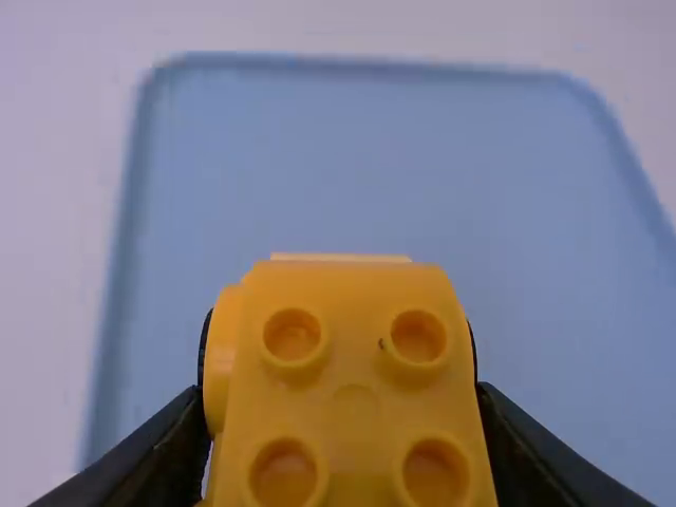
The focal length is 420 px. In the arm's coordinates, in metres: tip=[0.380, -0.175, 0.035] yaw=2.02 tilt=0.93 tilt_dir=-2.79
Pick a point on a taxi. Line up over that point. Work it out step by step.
Taxi: pixel (353, 371)
Where the gripper would land: (342, 410)
Gap right in the image ~ -0.001 m
Gap up in the image ~ 0.003 m
Image right, in the arm's axes = (cos(yaw), sin(yaw)) = (cos(2.02), sin(2.02)) = (-0.434, 0.901)
Image up, in the arm's axes = (-sin(yaw), cos(yaw)) = (-0.901, -0.434)
Move = gap right * image right + gap up * image up = -0.001 * (-0.434, 0.901) + 0.003 * (-0.901, -0.434) = (-0.002, -0.002) m
Goal = tip + move = (0.380, -0.175) + (-0.002, -0.002) = (0.378, -0.177) m
Distance to move = sqrt((-0.002)**2 + (-0.002)**2) = 0.003 m
Lined up before moving (within 0.02 m)? 0.003 < 0.02, so yes
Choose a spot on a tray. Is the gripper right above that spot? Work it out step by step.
Tray: pixel (360, 169)
Where the gripper would land: (342, 410)
Gap right in the image ~ 0.020 m
Gap up in the image ~ 0.127 m
Image right, in the arm's axes = (cos(yaw), sin(yaw)) = (cos(2.02), sin(2.02)) = (-0.434, 0.901)
Image up, in the arm's axes = (-sin(yaw), cos(yaw)) = (-0.901, -0.434)
Move = gap right * image right + gap up * image up = 0.020 * (-0.434, 0.901) + 0.127 * (-0.901, -0.434) = (-0.123, -0.037) m
Goal = tip + move = (0.380, -0.175) + (-0.123, -0.037) = (0.257, -0.212) m
Distance to move = sqrt((-0.123)**2 + (-0.037)**2) = 0.128 m
Lined up (within 0.02 m)? 0.128 >= 0.02, so no
